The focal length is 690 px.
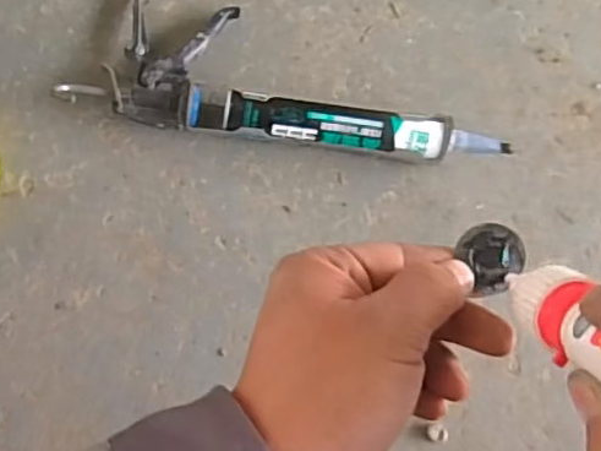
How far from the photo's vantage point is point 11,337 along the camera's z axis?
60.7 centimetres

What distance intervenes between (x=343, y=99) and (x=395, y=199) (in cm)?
11.9

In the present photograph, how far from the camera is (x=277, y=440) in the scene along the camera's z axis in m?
0.241

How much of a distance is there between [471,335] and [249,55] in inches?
19.96

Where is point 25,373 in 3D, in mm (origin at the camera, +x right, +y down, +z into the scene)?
(-249, 134, 599)

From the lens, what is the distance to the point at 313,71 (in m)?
0.738

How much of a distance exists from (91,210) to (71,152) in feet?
0.216

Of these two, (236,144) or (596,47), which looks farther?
(596,47)

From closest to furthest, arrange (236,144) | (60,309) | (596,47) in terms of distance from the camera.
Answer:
(60,309) → (236,144) → (596,47)

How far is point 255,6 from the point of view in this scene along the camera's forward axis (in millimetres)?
750

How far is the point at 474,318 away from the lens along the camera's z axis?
29.2cm

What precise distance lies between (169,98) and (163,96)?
0.011 metres

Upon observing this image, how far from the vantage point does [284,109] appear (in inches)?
26.36

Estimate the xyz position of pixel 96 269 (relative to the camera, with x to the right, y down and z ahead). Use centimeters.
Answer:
(-19.5, 4.2, 63.7)

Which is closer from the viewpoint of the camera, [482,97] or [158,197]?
[158,197]

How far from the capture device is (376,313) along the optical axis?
260 mm

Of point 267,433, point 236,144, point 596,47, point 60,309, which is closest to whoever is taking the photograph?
point 267,433

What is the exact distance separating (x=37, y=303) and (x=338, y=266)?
16.75 inches

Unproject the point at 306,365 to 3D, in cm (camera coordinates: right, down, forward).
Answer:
(0.1, 4.9, 24.9)

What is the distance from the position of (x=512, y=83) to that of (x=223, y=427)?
0.621 m

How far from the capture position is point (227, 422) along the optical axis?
0.243 meters

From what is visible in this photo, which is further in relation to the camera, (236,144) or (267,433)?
(236,144)

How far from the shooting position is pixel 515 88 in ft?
2.519
